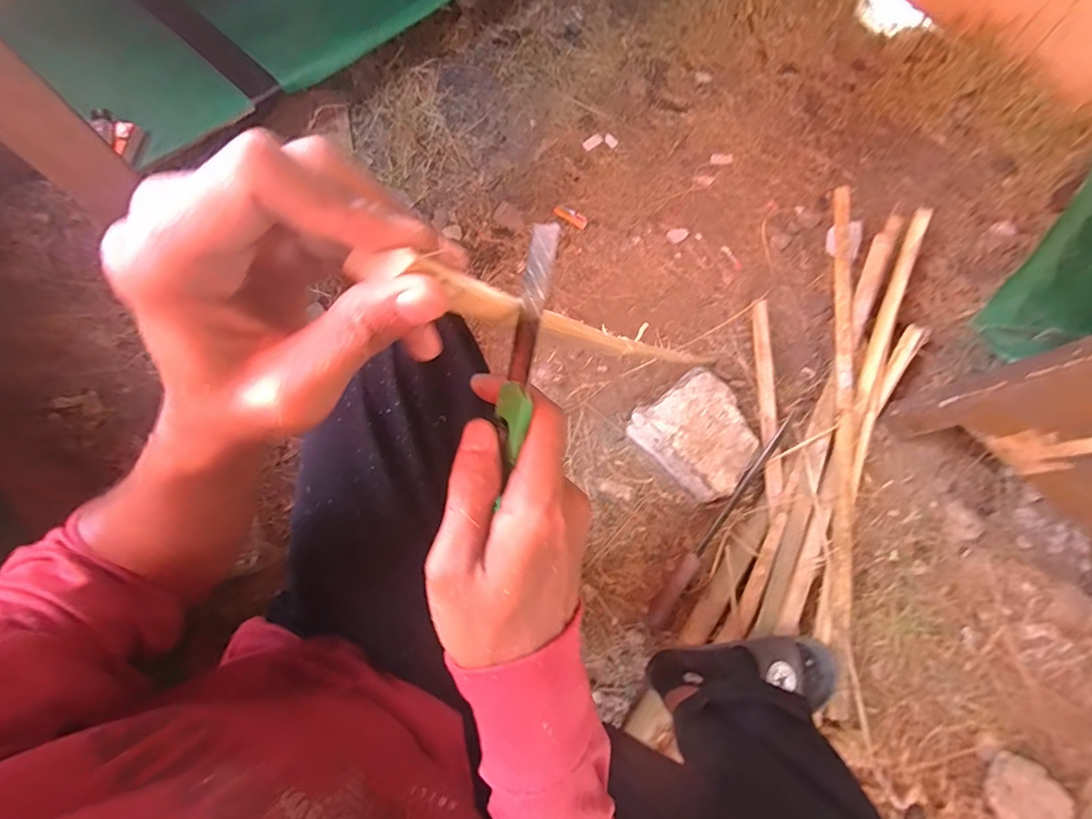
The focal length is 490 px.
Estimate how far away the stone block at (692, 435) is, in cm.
85.4
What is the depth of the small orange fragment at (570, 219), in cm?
102.3
